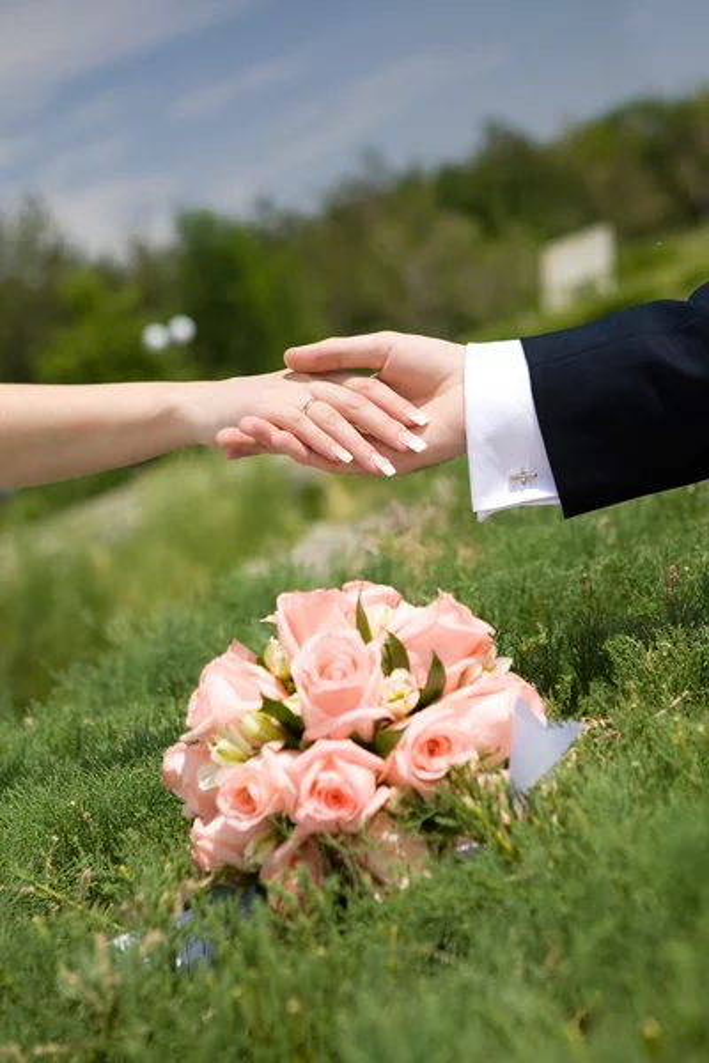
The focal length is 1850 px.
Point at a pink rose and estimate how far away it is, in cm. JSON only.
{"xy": [339, 686], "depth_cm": 107.9}
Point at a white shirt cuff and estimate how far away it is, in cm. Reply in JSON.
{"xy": [504, 431], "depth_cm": 132.9}
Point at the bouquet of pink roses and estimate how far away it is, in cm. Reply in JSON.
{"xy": [344, 737], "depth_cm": 108.6}
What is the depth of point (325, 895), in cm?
104.2
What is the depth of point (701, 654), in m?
1.21
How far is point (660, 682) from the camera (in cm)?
120.0
